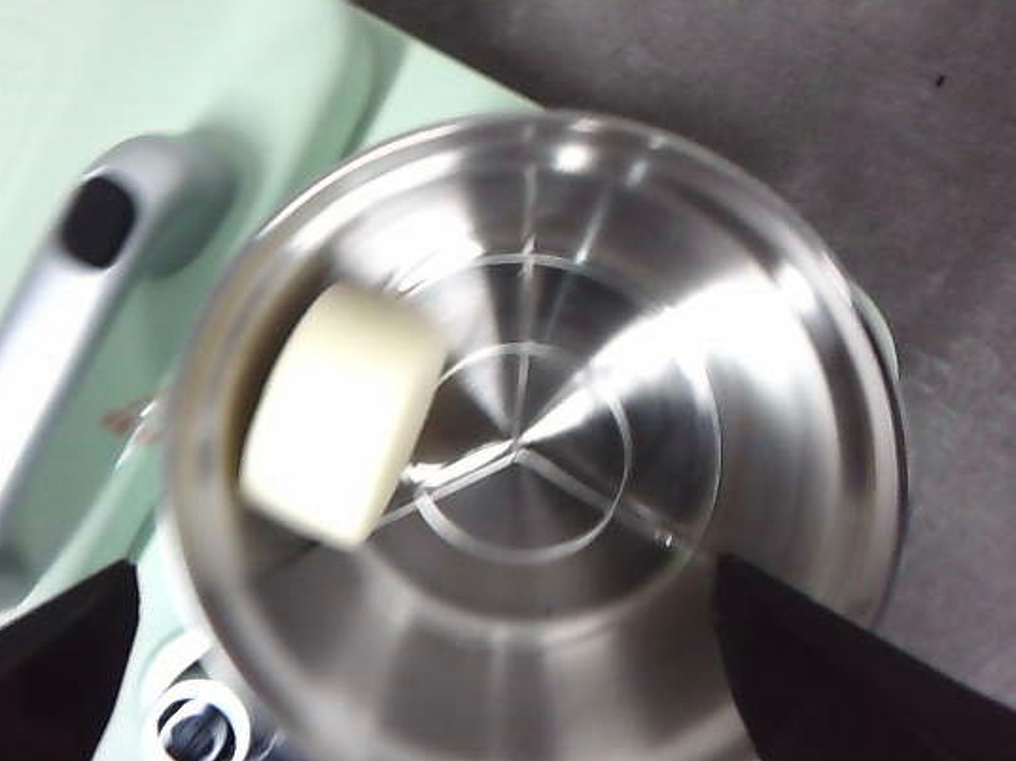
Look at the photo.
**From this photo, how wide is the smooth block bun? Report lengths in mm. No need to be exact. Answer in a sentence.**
To fit around the smooth block bun, the fingers should spread 37 millimetres.

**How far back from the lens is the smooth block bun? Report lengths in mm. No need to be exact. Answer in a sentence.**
The smooth block bun sits 190 millimetres from the camera.

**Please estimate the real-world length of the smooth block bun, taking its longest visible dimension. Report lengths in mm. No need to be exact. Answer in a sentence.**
In the real world, the longest dimension of the smooth block bun is about 60 millimetres.

